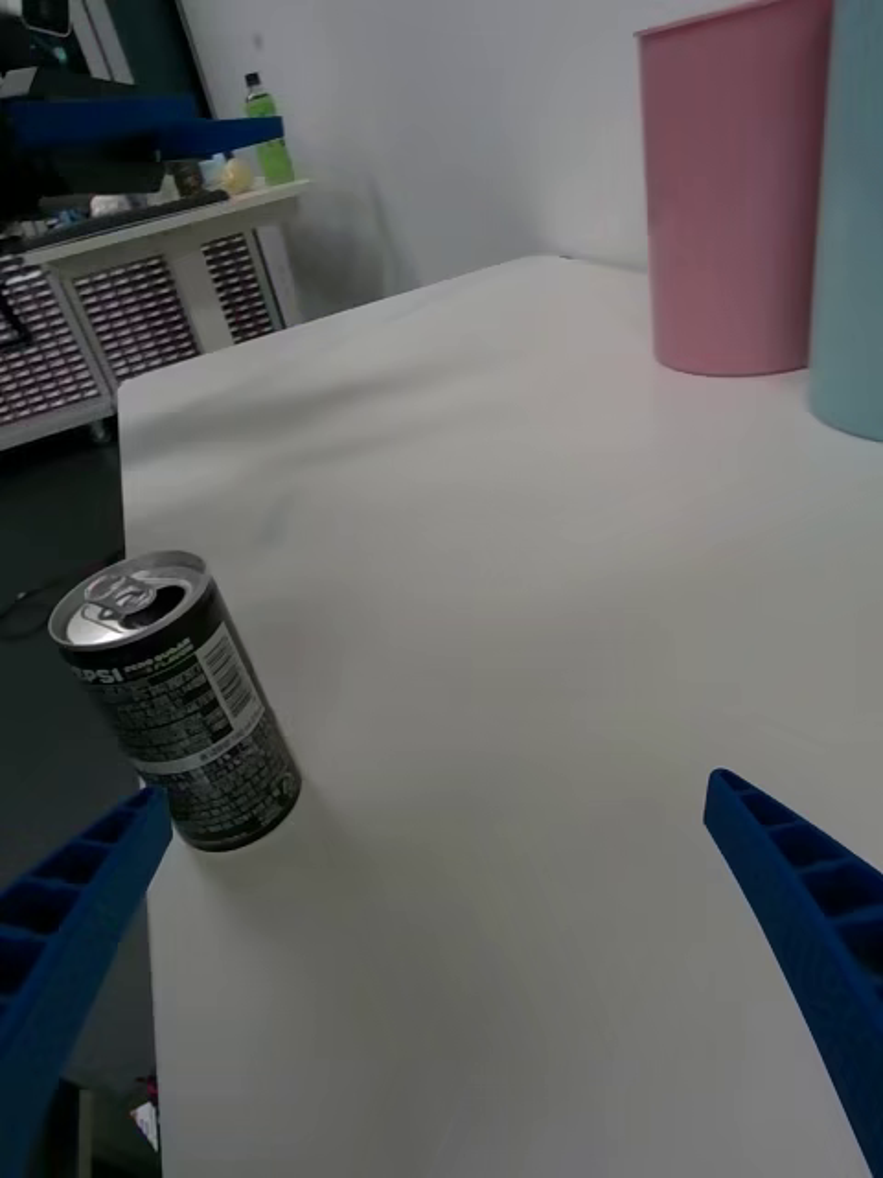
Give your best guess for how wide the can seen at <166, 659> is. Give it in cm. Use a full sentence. For the can seen at <166, 659>, the width is 4.9 cm.
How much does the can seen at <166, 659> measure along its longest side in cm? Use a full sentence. End to end, the can seen at <166, 659> spans about 11.2 cm.
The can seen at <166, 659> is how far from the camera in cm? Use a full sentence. By my estimate, the can seen at <166, 659> is 21.9 cm from the camera.
